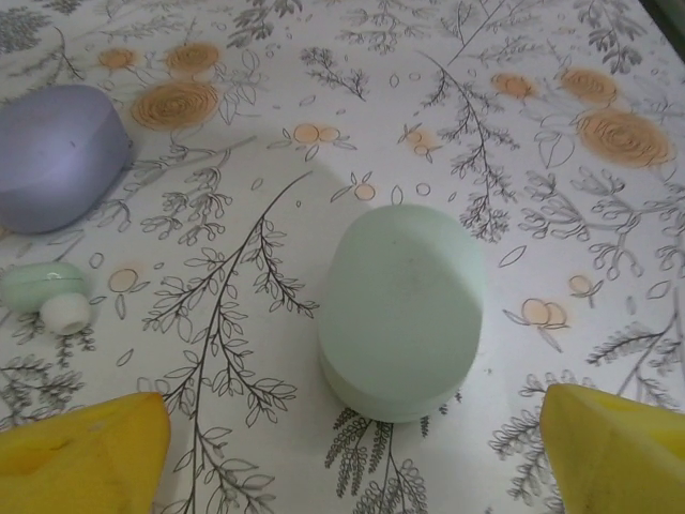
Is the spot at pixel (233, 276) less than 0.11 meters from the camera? No.
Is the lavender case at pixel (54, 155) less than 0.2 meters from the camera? Yes.
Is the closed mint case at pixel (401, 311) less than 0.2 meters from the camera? Yes.
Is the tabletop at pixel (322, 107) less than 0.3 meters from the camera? Yes.
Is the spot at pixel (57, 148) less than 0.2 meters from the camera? Yes.
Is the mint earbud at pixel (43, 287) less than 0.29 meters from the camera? Yes.
